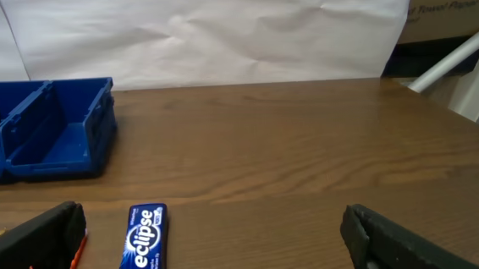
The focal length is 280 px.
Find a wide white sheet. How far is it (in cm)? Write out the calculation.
Position in the image: (200, 23)
Endpoints: (13, 27), (403, 27)
Apparent span = 403 - 13 = 390 px
Real span ≈ 79.8 cm
Distance = focal length * real span / apparent span = 280 * 79.8 / 390 = 57.3 cm
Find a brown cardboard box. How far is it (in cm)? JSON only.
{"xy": [448, 2], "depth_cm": 67.1}
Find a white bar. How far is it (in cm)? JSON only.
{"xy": [453, 61], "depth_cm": 76.6}
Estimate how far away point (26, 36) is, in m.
0.519
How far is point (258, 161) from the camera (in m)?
0.398
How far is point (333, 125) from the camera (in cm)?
48.4
